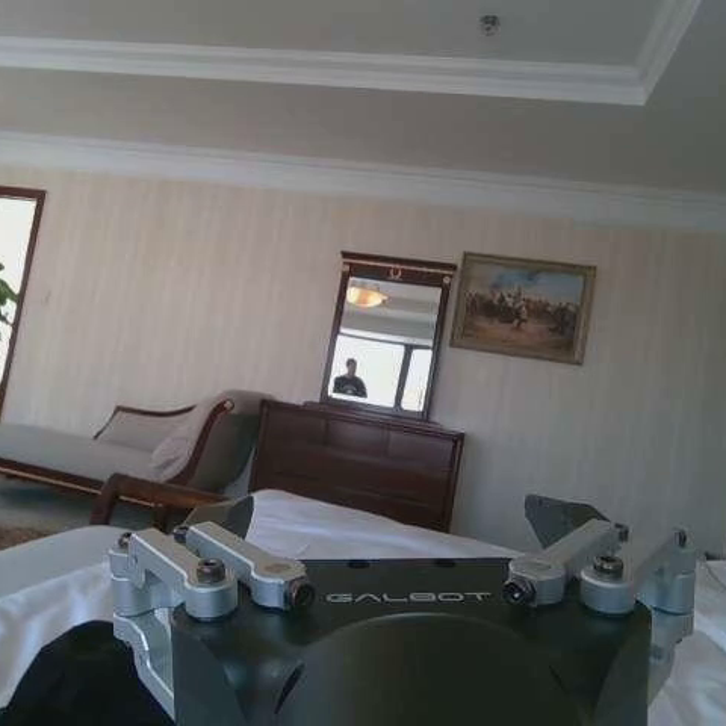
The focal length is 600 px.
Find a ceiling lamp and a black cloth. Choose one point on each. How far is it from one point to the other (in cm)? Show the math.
Ceiling lamp: pixel (360, 295), depth ≈ 376.2 cm
Black cloth: pixel (80, 681), depth ≈ 45.0 cm
Offset in the image plane ≈ 74.8 cm
Depth offset = 376.2 − 45.0 = 331.2 cm
Straight-line distance = √(offset in the image plane² + depth offset²) = √(74.8² + 331.2²) = 339.5 cm
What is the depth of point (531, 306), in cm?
359.7
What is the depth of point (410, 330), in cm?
369.3
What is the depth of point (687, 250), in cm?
346.2
